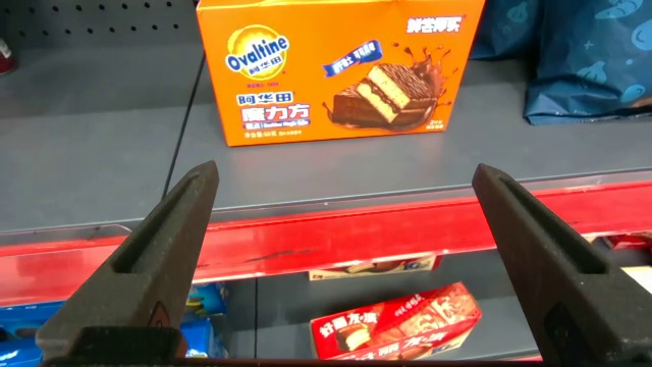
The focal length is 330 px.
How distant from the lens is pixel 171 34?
417mm

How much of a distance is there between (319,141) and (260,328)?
1.438ft

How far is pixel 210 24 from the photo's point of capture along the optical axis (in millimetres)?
206

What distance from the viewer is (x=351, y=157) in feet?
0.838

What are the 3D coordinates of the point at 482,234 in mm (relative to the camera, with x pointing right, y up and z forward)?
(115, -38, 240)

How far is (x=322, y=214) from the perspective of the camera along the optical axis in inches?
8.75

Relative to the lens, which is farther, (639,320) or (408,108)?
(408,108)

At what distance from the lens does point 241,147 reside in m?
0.264

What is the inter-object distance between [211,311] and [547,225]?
1.948ft

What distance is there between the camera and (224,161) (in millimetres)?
252

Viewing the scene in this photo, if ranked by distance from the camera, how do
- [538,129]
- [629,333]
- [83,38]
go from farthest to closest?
[83,38]
[538,129]
[629,333]

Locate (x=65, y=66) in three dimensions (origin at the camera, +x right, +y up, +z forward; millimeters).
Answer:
(-288, 130, 367)

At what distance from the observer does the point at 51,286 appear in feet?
0.700

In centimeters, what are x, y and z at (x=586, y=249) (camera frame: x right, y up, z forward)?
(6.4, -1.6, 8.1)

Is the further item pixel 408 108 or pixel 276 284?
pixel 276 284

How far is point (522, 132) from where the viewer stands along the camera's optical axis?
0.279m

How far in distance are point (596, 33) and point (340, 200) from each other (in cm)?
24.2

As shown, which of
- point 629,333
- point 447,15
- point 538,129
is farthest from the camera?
point 538,129

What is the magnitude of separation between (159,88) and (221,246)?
0.662 feet

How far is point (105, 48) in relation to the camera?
402 millimetres

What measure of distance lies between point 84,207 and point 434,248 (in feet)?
0.797

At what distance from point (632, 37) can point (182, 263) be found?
0.336 meters
